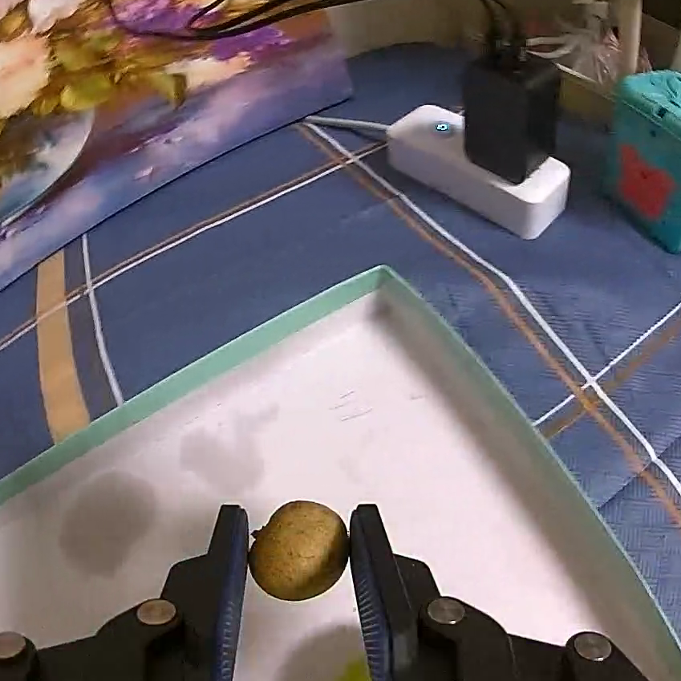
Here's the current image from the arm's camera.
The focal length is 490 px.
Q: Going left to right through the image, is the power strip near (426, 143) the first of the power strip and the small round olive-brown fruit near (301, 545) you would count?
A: No
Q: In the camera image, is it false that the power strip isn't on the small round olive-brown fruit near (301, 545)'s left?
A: No
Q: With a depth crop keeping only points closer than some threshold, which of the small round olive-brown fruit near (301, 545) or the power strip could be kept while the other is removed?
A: The small round olive-brown fruit
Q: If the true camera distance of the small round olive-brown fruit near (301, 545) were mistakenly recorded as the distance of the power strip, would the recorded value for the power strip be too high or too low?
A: Too low
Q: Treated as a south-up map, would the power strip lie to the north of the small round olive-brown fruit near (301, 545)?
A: No
